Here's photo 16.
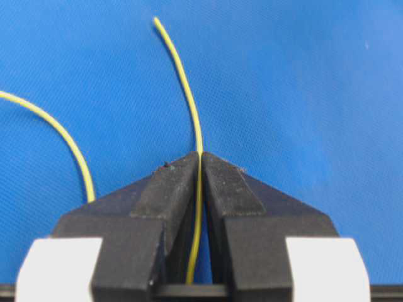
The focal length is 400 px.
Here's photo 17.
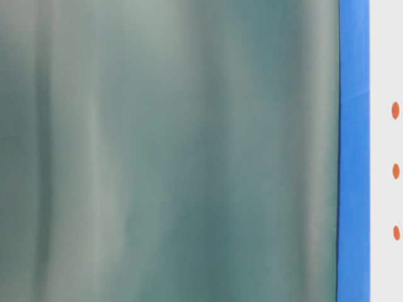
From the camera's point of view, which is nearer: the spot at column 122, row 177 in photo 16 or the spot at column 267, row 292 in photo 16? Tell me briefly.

Looks like the spot at column 267, row 292 in photo 16.

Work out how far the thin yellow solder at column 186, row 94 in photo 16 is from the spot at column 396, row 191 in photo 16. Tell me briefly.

They're about 8.6 centimeters apart.

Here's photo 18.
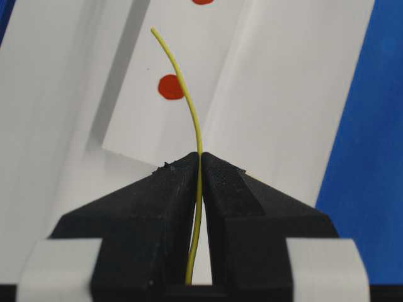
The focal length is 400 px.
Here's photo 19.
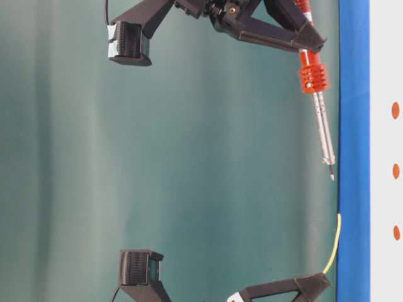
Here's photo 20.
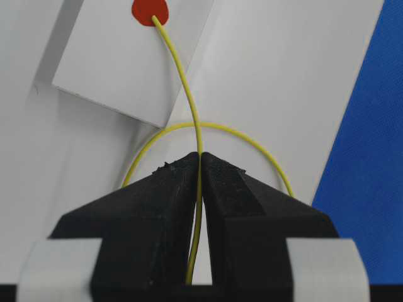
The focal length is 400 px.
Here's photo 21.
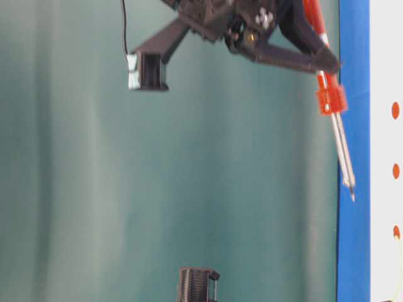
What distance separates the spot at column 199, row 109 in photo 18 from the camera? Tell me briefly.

Estimated at 24.5 centimeters.

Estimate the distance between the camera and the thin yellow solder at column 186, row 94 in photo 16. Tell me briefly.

It's roughly 14.8 centimeters from the lens.

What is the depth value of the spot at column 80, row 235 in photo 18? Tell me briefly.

Depth: 7.2 centimeters.

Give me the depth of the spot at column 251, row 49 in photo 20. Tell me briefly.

The depth is 21.1 centimeters.

